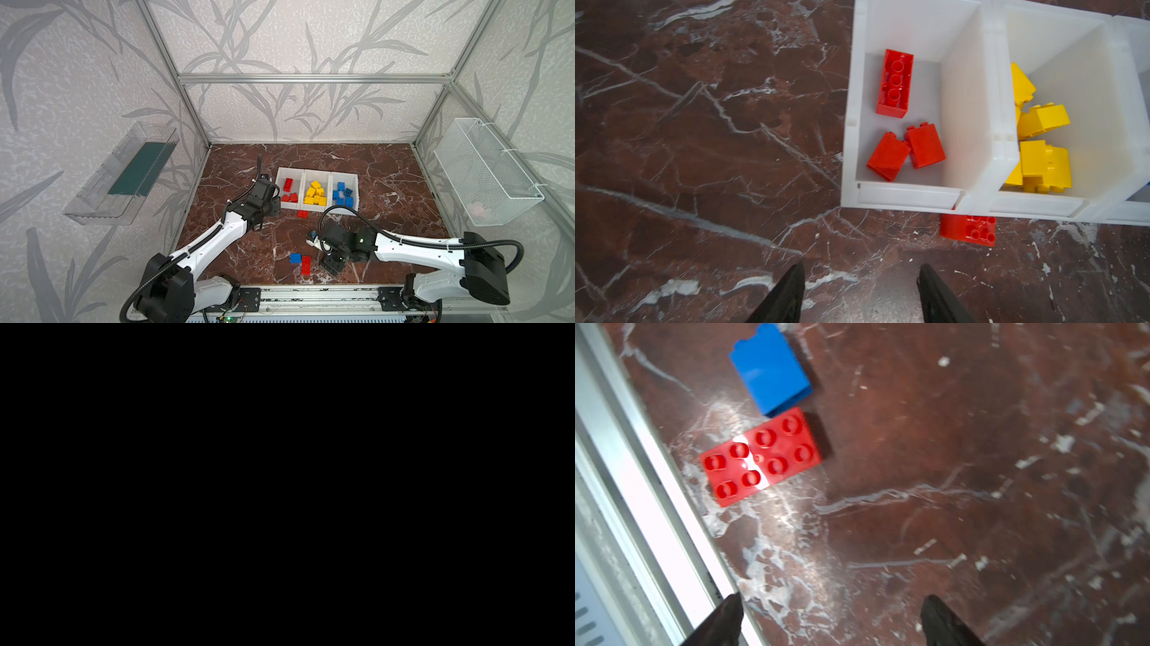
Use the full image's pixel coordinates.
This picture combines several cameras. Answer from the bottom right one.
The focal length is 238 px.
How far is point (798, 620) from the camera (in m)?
0.159
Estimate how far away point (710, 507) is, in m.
0.158
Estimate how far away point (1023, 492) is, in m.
0.143
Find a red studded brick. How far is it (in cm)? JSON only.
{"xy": [761, 456], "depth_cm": 13.2}
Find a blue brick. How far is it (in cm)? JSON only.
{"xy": [770, 367], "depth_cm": 13.3}
